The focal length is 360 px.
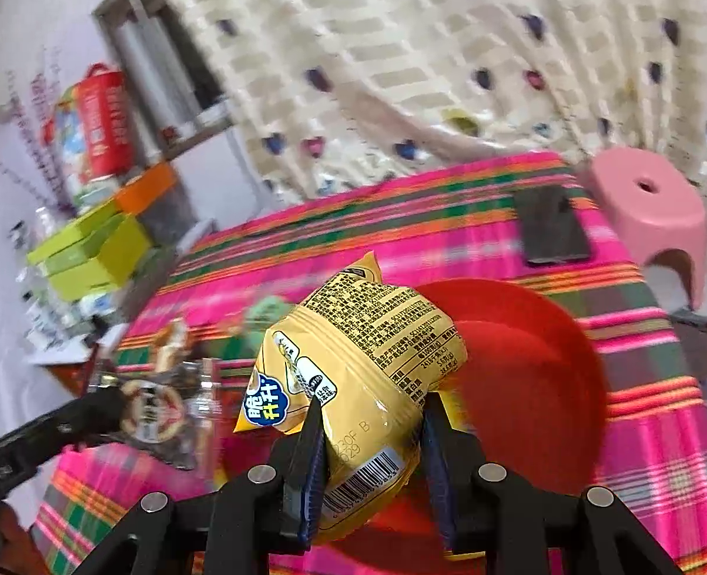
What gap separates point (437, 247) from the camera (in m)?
0.418

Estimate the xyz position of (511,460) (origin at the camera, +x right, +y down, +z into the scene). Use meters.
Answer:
(0.100, 0.110, 0.197)

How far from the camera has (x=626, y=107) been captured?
48.9 cm

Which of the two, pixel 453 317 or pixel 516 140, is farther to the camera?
pixel 516 140

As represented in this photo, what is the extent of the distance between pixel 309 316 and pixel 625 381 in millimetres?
233

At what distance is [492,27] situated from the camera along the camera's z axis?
1.585ft

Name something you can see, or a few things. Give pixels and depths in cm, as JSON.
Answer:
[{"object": "yellow snack bag", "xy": [355, 357], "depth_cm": 11.1}, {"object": "red bowl", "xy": [543, 357], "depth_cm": 24.2}]

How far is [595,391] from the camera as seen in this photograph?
0.567 ft

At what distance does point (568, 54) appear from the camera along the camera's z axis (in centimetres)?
47.8

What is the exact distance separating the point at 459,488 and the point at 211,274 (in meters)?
0.614

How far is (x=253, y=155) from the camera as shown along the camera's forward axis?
749 millimetres

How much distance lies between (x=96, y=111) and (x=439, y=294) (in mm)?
910

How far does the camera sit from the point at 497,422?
0.222 meters

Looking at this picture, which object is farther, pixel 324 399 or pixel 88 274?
pixel 88 274

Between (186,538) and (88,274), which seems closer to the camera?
(186,538)

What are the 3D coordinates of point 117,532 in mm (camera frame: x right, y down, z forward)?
(-52, 51, 51)

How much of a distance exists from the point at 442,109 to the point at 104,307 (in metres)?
0.760

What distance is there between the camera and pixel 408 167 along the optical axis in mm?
693
